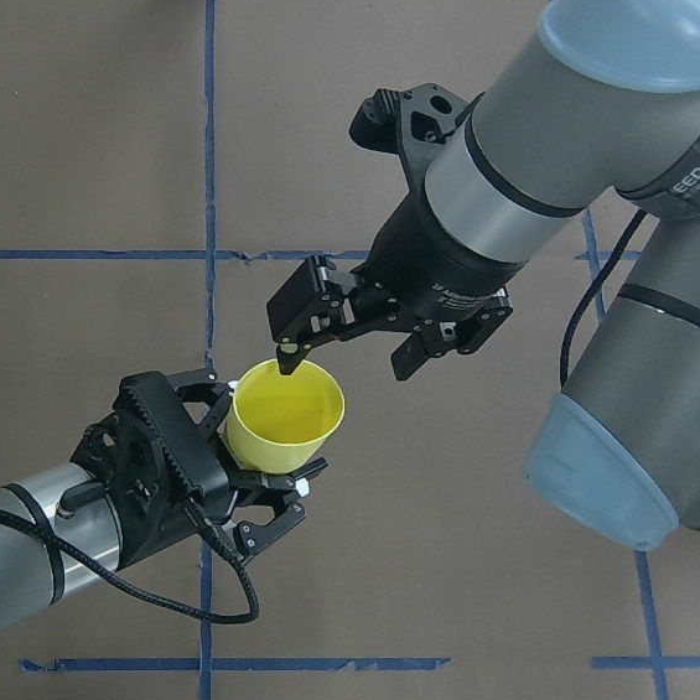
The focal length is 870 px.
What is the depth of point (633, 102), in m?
0.363
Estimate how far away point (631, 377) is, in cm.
39.8
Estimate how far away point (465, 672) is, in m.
0.757
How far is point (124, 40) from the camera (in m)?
0.988
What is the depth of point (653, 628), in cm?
76.9
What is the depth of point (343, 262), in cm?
89.6
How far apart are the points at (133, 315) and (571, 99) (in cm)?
55.8
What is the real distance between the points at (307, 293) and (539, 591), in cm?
43.7
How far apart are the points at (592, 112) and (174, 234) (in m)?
0.571
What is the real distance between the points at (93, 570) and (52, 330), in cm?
40.5
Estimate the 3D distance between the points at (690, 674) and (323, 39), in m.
0.745
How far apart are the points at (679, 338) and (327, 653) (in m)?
0.473
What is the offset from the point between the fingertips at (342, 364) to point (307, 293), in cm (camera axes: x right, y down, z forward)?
-3.3, -4.3, -9.9
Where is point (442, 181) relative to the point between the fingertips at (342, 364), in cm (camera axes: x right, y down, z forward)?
3.0, -9.6, -16.4
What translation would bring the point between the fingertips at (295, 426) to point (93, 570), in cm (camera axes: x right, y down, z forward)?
-12.8, 7.2, -14.1
